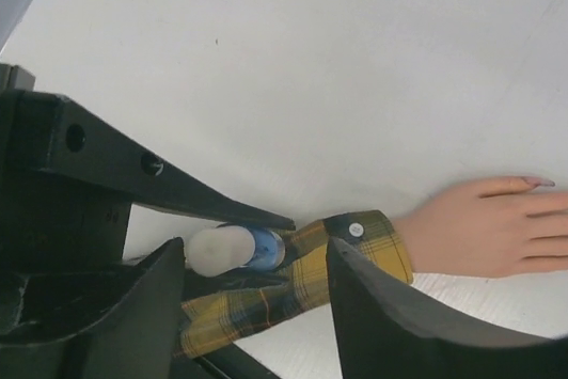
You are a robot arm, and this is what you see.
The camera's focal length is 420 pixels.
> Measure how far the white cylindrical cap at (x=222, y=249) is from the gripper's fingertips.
Roughly 1.4cm
